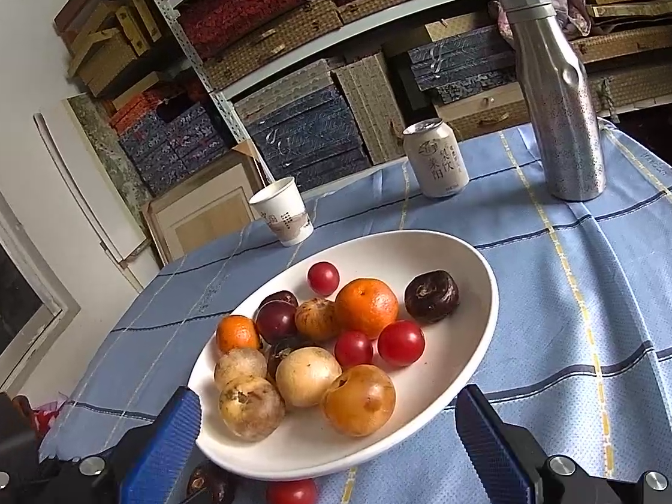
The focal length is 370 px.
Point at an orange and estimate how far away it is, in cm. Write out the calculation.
Location: (365, 306)
Endpoints: (342, 329), (388, 286)
Span in pixels = √((388 - 342)² + (329 - 286)²) = 63 px
Actual span ≈ 4.5 cm
Depth = focal length × actual span / span in pixels = 370 × 4.5 / 63 = 26.4 cm
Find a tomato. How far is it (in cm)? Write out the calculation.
Location: (402, 338)
Endpoints: (385, 360), (418, 326)
Span in pixels = √((418 - 385)² + (360 - 326)²) = 47 px
Actual span ≈ 3.0 cm
Depth = focal length × actual span / span in pixels = 370 × 3.0 / 47 = 23.6 cm
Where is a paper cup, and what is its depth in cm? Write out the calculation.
Location: (279, 203)
Endpoints: (268, 225), (302, 200)
Span in pixels = √((302 - 268)² + (225 - 200)²) = 42 px
Actual span ≈ 5.8 cm
Depth = focal length × actual span / span in pixels = 370 × 5.8 / 42 = 51.1 cm
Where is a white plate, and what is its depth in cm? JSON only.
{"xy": [302, 447], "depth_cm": 22.2}
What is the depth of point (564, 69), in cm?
23.2
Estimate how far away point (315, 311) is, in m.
0.294
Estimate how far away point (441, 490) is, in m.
0.172
